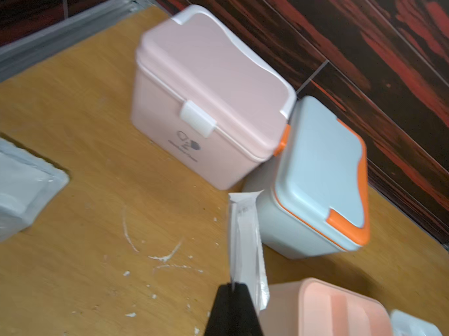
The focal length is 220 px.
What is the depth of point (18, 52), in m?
0.357
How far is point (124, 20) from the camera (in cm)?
46.8
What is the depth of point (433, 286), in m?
0.606
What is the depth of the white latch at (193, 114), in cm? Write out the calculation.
True span ≈ 4.8 cm
Endpoints: (182, 106), (213, 130)
Apparent span = √((213 − 182)² + (130 − 106)²) = 39 px
Depth = focal length × true span ÷ apparent span = 220 × 4.8 ÷ 39 = 27.1 cm
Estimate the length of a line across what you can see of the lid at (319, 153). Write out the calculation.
True span ≈ 21.1 cm
Endpoints: (318, 100), (322, 234)
Apparent span = √((322 − 318)² + (234 − 100)²) = 134 px
